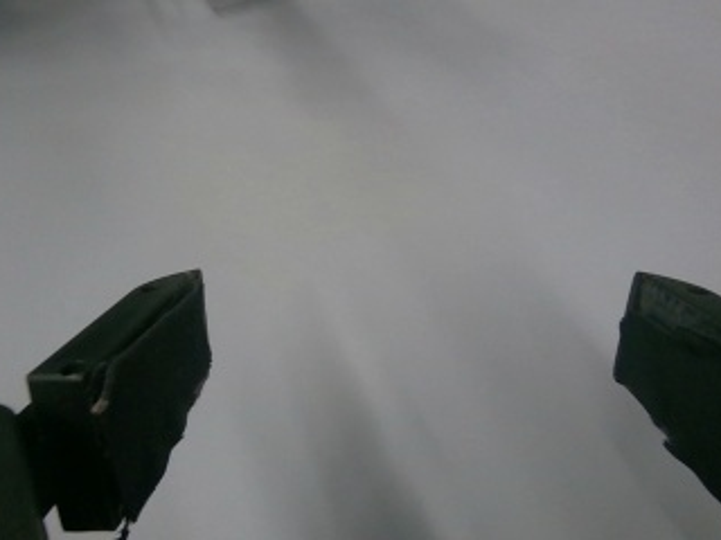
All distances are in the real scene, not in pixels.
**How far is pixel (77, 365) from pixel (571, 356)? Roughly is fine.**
Just about 15 cm.

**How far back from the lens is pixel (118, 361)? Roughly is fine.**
Estimated at 6 cm.

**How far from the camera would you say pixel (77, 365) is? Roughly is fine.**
The depth is 6 cm.

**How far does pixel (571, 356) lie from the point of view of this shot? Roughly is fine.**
Approximately 17 cm.

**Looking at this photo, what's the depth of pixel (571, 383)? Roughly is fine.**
I'd estimate 16 cm.

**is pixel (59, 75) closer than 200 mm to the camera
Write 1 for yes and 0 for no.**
0

